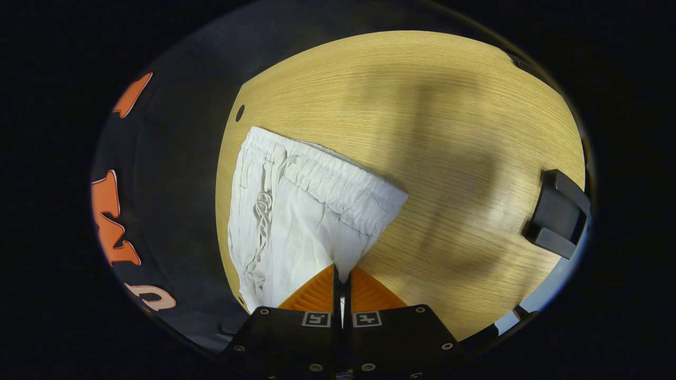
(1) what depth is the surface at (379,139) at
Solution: ~13.9 cm.
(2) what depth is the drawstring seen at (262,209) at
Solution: ~23.3 cm.
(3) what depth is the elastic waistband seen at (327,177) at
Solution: ~16.3 cm.
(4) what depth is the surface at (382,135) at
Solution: ~13.7 cm.
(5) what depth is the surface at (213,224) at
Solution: ~50.3 cm.
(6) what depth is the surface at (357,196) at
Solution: ~14.3 cm.
